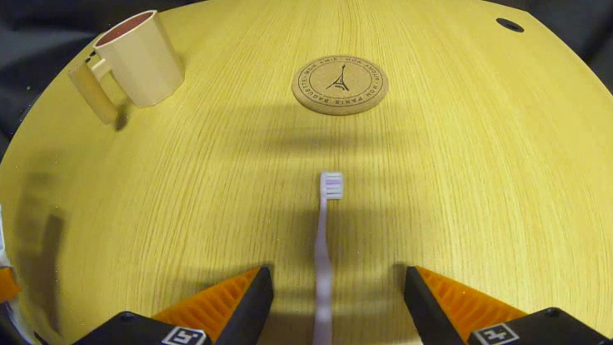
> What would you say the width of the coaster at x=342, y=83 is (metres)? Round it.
0.09 metres
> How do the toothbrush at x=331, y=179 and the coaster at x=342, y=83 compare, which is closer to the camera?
The toothbrush
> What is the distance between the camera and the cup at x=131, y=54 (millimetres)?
191 millimetres
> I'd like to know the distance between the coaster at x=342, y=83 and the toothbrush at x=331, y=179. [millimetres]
118 millimetres
